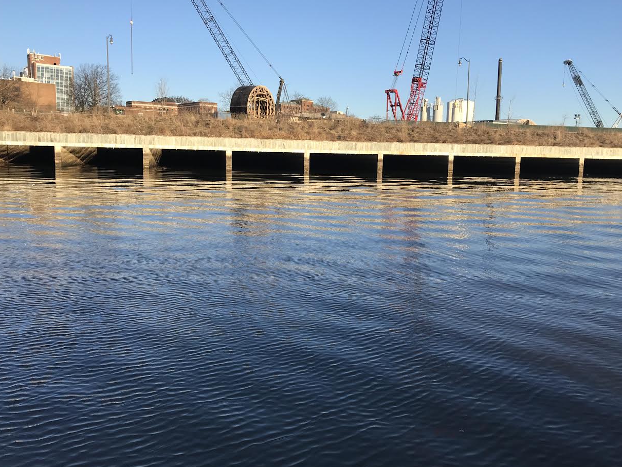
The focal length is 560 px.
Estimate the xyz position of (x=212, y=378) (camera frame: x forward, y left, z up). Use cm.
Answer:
(692, 122, -179)

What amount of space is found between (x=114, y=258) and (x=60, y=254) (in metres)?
1.33

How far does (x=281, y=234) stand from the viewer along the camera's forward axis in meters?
17.7

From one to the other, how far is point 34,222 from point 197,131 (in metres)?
46.0

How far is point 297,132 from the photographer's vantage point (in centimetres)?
6334

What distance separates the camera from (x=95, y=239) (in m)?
15.8

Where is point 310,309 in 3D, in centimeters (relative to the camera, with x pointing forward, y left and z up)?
(981, 1, -133)

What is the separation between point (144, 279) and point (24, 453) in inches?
250

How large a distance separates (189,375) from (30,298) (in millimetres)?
4557

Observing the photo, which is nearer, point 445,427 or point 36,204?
point 445,427

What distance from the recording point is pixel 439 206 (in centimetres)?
2691

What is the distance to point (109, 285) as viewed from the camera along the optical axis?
1096 cm

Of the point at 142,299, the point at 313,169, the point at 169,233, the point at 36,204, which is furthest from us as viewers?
the point at 313,169

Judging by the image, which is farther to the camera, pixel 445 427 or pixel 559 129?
pixel 559 129

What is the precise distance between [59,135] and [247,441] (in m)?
40.9

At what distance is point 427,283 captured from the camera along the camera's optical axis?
38.7 ft

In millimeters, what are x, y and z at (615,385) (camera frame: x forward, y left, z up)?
(6989, -3812, -1901)

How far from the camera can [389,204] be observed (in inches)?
1063

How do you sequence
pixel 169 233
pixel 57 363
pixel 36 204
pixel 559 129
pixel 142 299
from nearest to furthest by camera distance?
pixel 57 363, pixel 142 299, pixel 169 233, pixel 36 204, pixel 559 129

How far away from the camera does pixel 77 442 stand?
18.0ft

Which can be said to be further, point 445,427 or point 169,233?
point 169,233

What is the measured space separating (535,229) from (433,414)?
15.6 meters

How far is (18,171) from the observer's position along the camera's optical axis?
148ft
